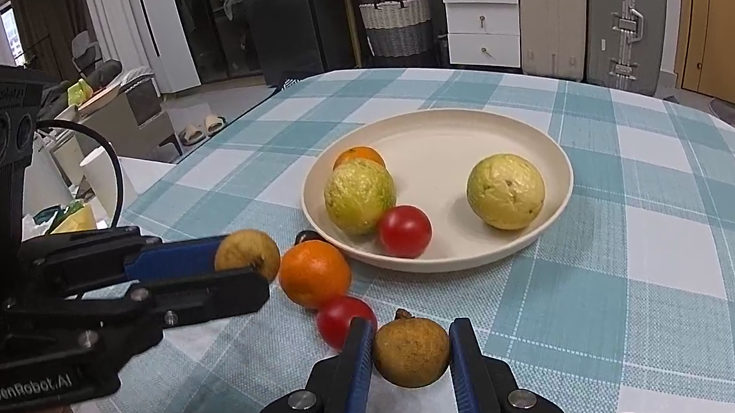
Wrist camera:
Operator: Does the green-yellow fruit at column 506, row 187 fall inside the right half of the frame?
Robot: Yes.
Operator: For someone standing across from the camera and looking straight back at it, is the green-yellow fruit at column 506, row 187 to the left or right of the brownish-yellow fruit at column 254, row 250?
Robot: Left.
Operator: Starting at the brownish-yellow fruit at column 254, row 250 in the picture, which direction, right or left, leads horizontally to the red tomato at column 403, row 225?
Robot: Right.
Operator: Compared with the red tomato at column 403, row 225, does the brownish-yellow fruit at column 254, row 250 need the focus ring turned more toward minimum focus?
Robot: Yes.
